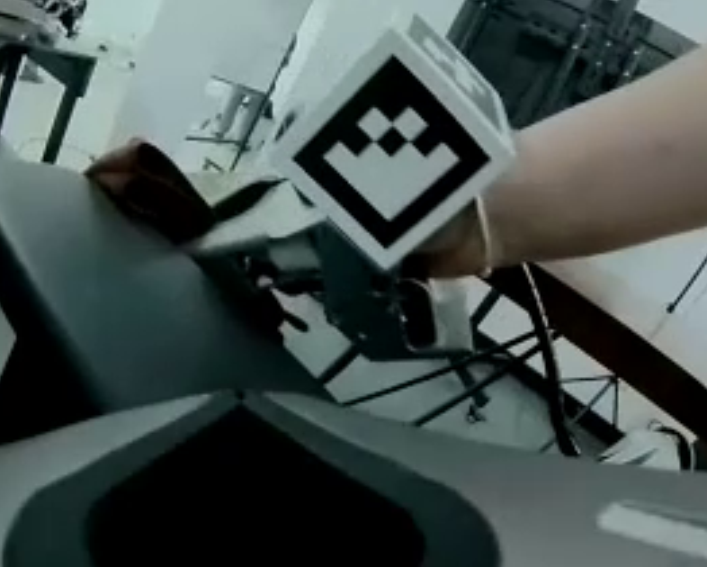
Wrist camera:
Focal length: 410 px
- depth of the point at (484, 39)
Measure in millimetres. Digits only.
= 1505
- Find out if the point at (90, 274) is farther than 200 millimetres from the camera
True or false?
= False
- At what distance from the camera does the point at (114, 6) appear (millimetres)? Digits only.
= 3962
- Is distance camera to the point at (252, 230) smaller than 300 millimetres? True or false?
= True
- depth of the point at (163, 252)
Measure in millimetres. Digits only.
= 186
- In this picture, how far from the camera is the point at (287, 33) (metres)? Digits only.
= 2.491
